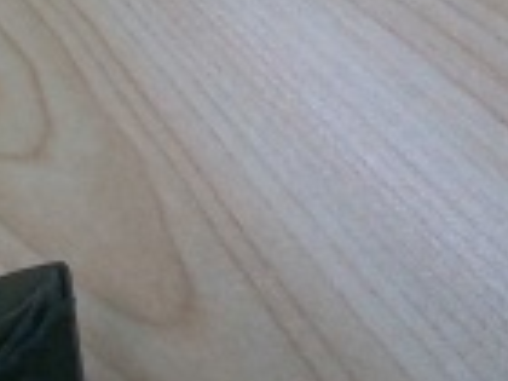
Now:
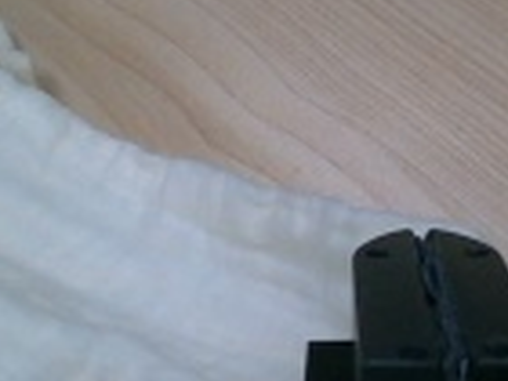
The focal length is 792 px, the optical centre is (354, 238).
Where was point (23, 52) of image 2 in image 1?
out of view
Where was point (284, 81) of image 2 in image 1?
out of view
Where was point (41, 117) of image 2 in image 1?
out of view
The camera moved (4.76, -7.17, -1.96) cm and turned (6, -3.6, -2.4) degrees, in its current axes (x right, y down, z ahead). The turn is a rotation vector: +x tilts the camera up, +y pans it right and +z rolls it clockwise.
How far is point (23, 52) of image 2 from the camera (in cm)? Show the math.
In image 1: out of view, so can't triangulate
Estimated depth ≈ 21.8 cm
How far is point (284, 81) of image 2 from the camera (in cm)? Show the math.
In image 1: out of view, so can't triangulate
Estimated depth ≈ 21.5 cm
